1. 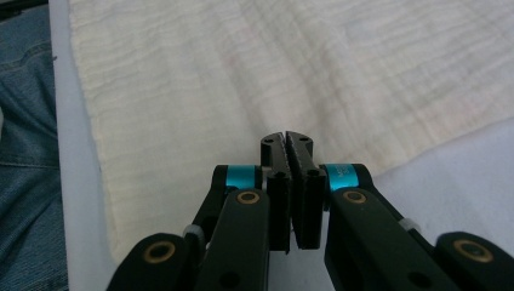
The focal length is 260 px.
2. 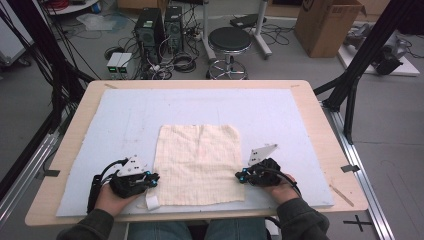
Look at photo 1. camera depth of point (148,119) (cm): 12.8
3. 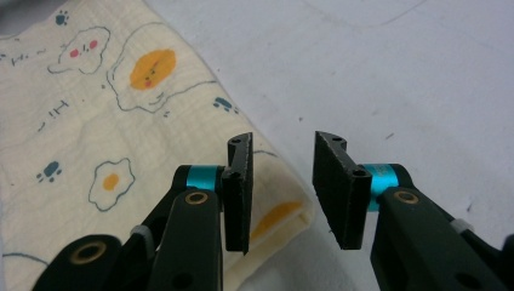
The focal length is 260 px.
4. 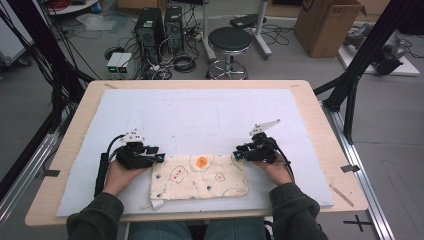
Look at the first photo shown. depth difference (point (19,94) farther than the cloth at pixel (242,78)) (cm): 11.4
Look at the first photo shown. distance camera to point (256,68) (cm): 13.6
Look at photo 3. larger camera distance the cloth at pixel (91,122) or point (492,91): cloth at pixel (91,122)
